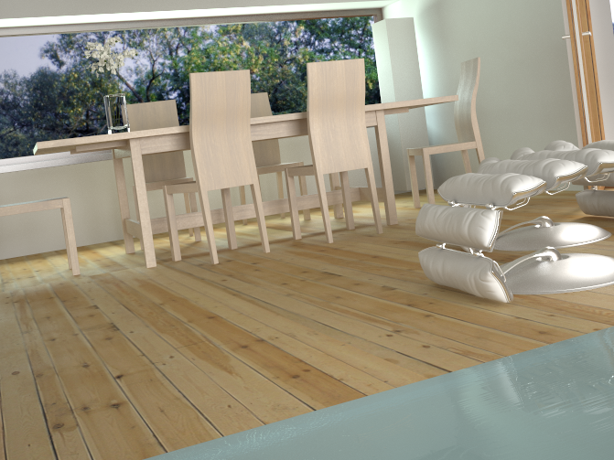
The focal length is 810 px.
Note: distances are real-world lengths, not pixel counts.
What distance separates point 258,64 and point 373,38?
1079 mm

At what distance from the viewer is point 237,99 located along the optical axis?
441cm

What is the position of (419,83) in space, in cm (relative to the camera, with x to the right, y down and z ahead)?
(99, -128, 700)

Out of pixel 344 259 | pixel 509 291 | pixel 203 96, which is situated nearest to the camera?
pixel 509 291

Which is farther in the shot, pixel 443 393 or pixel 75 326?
pixel 75 326

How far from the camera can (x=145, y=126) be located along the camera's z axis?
5.94 m

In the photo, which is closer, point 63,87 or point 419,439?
point 419,439

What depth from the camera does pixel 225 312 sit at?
3028 mm

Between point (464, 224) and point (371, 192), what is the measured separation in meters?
2.15

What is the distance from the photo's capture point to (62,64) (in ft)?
22.0

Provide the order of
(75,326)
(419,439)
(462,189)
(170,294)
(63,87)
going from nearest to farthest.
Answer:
(419,439) < (462,189) < (75,326) < (170,294) < (63,87)

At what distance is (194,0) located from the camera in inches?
262

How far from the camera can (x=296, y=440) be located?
164 centimetres

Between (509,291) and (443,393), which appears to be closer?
(443,393)

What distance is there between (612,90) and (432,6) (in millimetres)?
1944

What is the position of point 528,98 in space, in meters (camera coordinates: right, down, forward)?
(1.65, -0.98, 5.91)

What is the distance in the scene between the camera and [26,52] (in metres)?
6.60

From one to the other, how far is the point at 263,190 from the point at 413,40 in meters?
1.85

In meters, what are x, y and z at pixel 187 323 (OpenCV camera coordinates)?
(-0.42, 0.33, 2.93)

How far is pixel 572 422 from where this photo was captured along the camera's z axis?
1520 millimetres

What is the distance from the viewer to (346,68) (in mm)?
4532

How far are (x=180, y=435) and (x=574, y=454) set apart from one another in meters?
0.82

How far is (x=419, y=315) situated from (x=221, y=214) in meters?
2.81
